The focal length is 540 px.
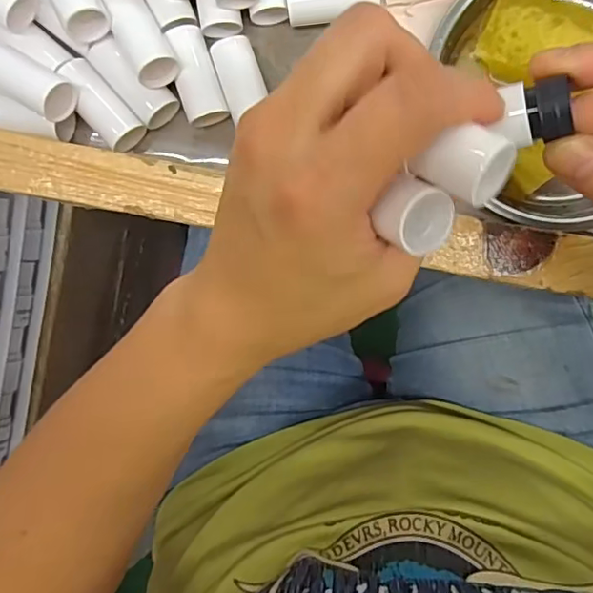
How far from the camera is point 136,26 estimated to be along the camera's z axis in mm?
250

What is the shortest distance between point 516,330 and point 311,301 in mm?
259

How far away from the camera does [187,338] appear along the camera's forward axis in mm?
199

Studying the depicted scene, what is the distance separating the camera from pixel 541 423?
14.75 inches

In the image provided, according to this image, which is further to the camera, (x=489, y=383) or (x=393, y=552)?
(x=489, y=383)

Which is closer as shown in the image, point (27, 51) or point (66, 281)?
point (27, 51)

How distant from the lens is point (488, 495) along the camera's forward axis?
0.32 meters

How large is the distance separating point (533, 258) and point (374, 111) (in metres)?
0.15

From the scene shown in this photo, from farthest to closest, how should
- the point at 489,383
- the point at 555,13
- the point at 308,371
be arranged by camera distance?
the point at 308,371 → the point at 489,383 → the point at 555,13

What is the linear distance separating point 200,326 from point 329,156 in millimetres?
83

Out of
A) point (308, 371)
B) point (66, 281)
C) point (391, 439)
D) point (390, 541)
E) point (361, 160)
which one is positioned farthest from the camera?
point (66, 281)

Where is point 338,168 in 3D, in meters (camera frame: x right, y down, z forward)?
(0.011, -0.034, 0.141)

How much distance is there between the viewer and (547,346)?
378mm

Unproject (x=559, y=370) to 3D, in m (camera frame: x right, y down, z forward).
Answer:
(0.185, 0.051, 0.379)

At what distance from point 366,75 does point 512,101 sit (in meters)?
0.05

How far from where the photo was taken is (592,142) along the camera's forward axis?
6.36 inches

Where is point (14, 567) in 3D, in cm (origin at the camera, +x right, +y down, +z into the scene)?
(-11.6, 11.1, 24.8)

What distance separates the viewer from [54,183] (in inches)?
10.42

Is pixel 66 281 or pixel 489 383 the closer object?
pixel 489 383

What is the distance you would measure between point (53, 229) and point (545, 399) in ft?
1.39

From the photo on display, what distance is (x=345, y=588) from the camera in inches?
9.69

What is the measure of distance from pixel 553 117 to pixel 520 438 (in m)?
0.27

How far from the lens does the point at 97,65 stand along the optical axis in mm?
269
